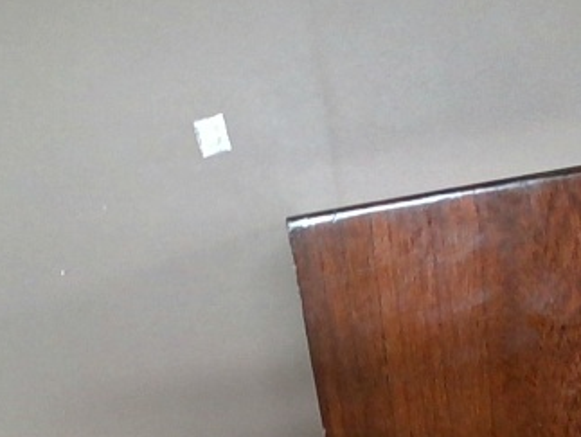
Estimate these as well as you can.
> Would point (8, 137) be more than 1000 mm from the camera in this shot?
no
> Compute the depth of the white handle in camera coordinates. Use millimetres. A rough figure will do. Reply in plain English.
I can't answer that: there isn't a white handle in the photo.
